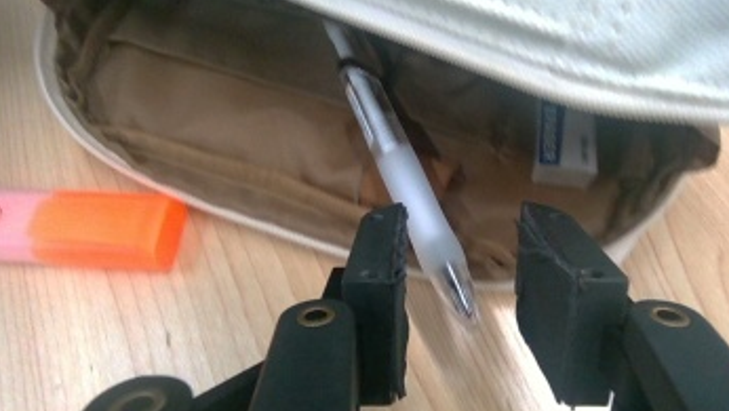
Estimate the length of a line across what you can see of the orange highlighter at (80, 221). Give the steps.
Physical span ≈ 2.3 cm
Edges: (79, 264), (82, 193)
Span in the image = √((82 - 79)² + (264 - 193)²) = 71 px
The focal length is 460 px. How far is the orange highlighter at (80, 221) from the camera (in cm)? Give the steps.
Distance from the camera = focal length · physical span / span in the image = 460 · 2.3 / 71 = 14.9 cm
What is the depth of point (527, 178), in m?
0.148
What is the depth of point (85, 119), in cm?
15.3
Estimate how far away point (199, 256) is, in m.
0.150
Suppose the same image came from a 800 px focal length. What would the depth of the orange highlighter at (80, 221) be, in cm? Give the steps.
Distance from the camera = focal length · physical span / span in the image = 800 · 2.3 / 71 = 25.9 cm
